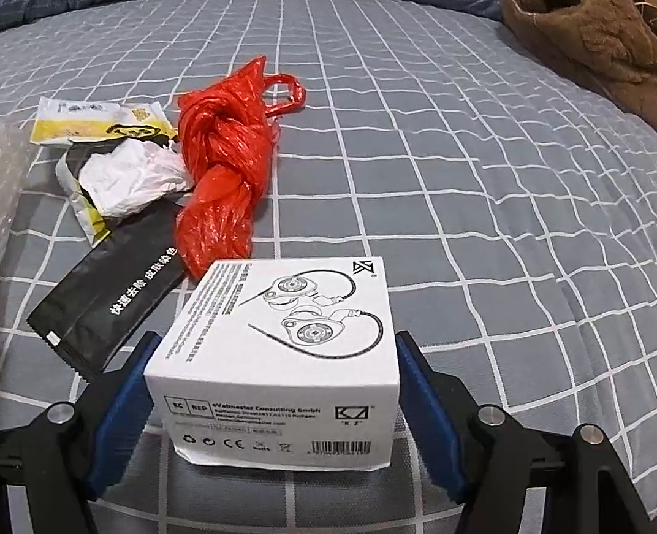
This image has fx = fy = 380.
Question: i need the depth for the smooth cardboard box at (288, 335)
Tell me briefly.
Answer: Approximately 10.5 cm.

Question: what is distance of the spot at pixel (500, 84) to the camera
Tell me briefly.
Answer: 40.3 cm, roughly.

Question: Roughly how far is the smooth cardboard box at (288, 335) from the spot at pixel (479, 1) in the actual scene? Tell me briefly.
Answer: approx 91.4 cm

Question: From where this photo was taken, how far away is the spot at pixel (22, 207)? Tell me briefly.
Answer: The camera is 19.8 cm from the spot at pixel (22, 207).

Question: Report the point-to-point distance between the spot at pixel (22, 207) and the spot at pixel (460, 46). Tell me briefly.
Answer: Roughly 60.7 cm.

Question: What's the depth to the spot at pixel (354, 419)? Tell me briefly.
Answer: Approximately 9.4 cm.

